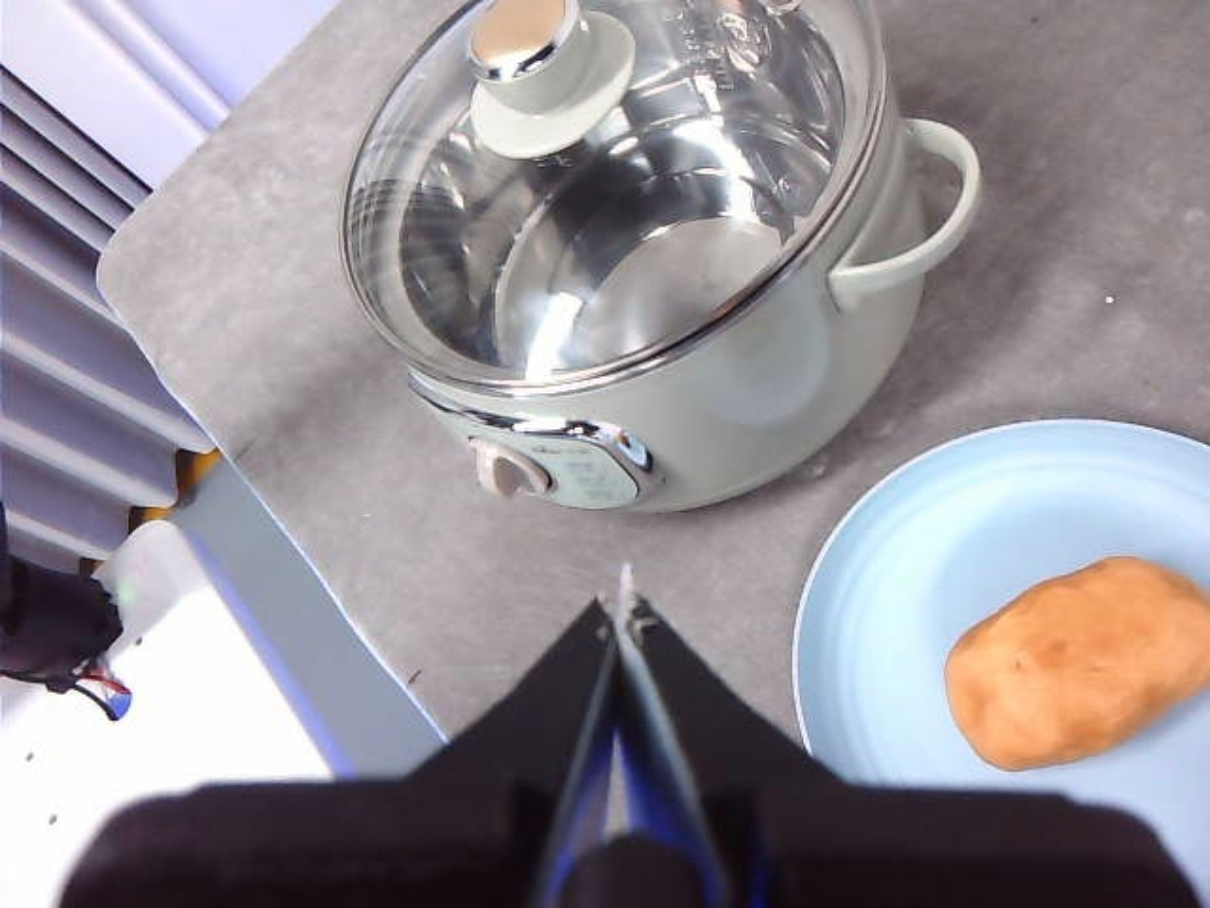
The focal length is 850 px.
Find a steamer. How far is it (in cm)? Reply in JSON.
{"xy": [755, 381], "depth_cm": 32.6}
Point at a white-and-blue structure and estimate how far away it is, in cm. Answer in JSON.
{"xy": [207, 625], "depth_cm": 53.8}
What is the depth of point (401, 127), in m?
0.40
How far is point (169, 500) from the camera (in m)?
1.66
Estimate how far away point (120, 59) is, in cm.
113.5
